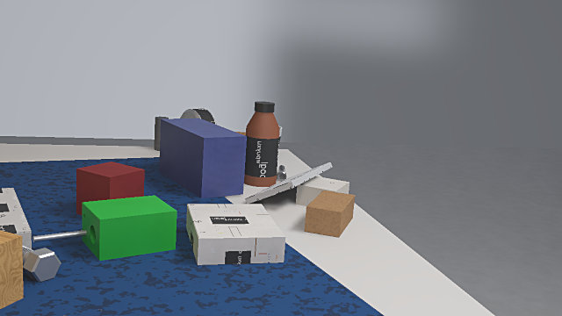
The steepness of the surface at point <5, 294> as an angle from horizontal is 90 degrees.
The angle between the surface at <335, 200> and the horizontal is 0 degrees.
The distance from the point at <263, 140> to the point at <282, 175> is 0.084 metres.
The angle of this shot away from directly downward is 78 degrees.
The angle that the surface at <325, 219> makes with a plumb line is 0 degrees.
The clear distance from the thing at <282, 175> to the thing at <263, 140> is 0.006 metres.
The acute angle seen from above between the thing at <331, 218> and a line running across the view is 72 degrees.
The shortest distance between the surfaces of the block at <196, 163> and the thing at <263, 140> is 0.034 metres.
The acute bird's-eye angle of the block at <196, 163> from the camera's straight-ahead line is 33 degrees.
